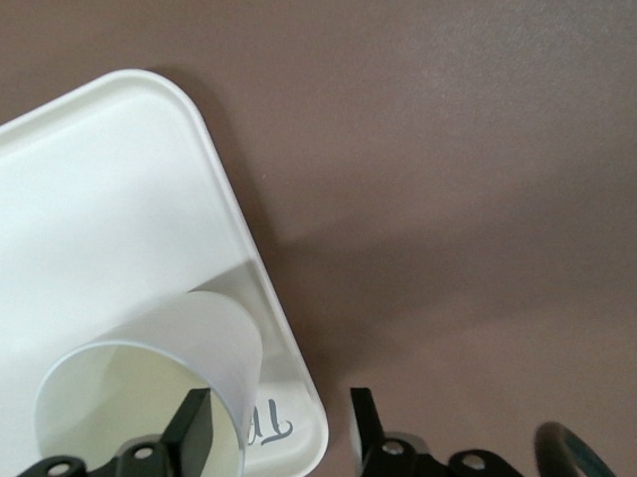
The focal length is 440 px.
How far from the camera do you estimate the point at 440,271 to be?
214 millimetres

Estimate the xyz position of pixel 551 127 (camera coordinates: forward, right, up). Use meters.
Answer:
(0.196, 0.103, 0.049)

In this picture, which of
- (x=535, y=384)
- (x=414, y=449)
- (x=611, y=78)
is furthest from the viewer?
(x=535, y=384)

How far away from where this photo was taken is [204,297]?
0.21 metres

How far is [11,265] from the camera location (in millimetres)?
225

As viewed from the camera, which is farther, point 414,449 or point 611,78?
point 611,78

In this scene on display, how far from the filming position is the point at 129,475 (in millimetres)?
101

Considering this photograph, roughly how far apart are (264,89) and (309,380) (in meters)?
0.14

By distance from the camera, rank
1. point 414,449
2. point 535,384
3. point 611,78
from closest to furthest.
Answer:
point 414,449 → point 611,78 → point 535,384

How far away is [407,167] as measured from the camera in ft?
0.67

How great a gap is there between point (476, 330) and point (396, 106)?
11.6cm

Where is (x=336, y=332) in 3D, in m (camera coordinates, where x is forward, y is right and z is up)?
(0.225, 0.009, -0.049)

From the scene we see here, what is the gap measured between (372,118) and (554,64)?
8.0cm

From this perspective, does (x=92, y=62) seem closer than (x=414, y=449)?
No

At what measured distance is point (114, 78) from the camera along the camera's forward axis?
0.20m

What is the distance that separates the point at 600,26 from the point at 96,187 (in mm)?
239

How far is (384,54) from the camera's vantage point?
19.6 cm

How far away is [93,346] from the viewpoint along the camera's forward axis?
0.15 metres

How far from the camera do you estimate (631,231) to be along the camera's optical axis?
0.665 feet

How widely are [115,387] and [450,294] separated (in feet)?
0.52

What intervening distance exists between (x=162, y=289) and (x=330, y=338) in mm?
91

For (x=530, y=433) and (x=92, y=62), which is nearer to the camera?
(x=92, y=62)

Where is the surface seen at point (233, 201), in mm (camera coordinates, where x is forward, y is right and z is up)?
(208, -40, 17)
